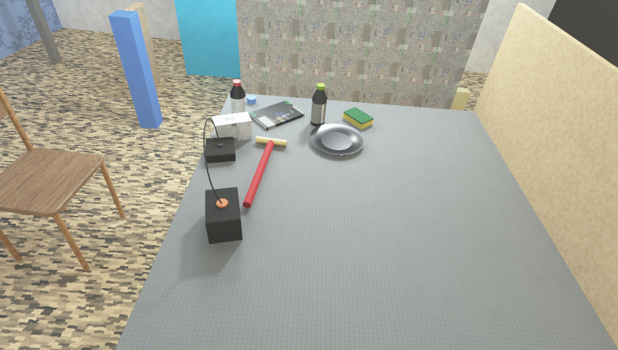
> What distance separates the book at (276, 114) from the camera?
1.42 m.
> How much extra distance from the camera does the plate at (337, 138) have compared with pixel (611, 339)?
0.53 m.
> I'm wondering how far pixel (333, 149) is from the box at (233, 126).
0.36 m.
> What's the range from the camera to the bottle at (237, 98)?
1.34 m.
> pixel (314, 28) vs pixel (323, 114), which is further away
Pixel (314, 28).
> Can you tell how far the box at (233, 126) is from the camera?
1.25 m.
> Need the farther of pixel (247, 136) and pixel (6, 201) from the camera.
Pixel (6, 201).
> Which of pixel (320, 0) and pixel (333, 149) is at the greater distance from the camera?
Pixel (320, 0).
